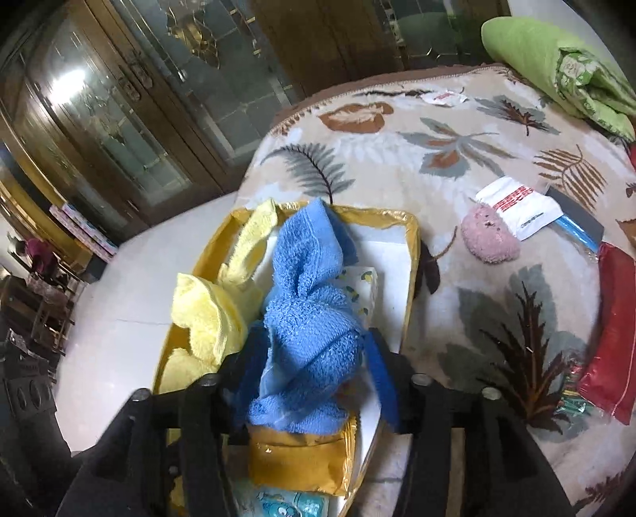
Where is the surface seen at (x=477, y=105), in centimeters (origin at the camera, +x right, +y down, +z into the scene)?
(28.0, -28.3, 27.9)

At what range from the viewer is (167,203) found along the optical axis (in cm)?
140.2

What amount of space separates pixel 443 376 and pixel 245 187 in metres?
0.374

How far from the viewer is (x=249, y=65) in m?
0.709

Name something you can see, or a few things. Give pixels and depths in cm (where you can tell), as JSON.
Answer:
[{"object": "pink puff", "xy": [489, 238], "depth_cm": 15.3}, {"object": "bed", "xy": [437, 151], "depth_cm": 24.6}, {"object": "blue towel", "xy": [313, 330], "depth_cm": 11.5}, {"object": "mustard packet", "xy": [298, 457], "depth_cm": 11.9}, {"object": "red packet", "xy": [608, 334]}]

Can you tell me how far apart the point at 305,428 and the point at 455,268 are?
161mm

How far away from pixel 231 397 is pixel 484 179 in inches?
11.12

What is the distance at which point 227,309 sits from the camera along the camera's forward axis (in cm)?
15.1

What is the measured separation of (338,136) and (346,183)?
11.8 centimetres

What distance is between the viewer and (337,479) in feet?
0.372

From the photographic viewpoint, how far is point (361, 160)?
280 mm

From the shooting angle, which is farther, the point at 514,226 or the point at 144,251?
the point at 144,251

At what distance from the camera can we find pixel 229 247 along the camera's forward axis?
0.243 meters

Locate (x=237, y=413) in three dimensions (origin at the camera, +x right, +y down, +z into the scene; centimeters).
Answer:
(-2.6, 4.8, 6.9)

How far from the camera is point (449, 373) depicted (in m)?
0.140

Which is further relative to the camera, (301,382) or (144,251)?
(144,251)

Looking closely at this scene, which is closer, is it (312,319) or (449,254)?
(312,319)

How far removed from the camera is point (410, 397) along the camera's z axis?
0.230 feet
